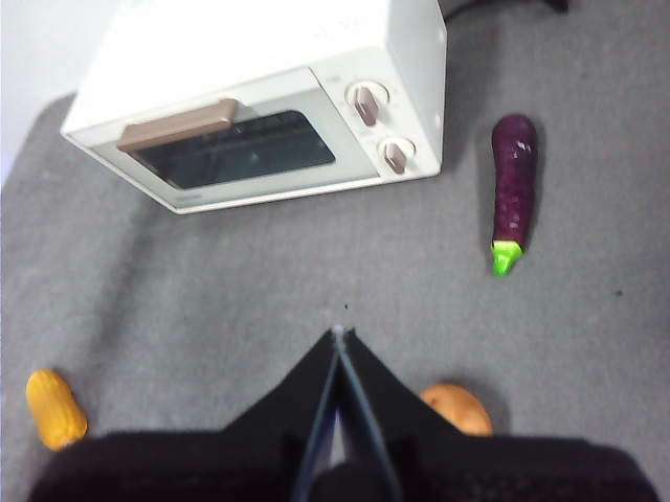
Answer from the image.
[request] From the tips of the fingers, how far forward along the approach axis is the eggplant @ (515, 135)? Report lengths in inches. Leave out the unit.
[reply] 13.7
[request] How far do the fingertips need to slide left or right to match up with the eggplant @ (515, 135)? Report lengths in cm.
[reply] right: 16.6
